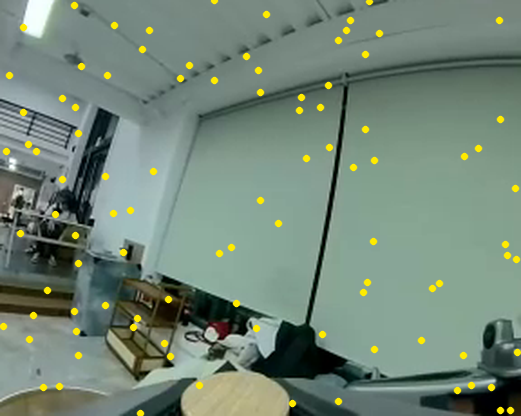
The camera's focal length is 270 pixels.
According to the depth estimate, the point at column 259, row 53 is 2.18 m from the camera.
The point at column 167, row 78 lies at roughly 2.87 m from the camera.
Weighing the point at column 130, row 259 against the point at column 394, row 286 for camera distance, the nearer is the point at column 394, row 286.
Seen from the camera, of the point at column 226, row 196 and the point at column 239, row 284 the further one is the point at column 226, row 196.
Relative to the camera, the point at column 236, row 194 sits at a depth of 2.32 m.
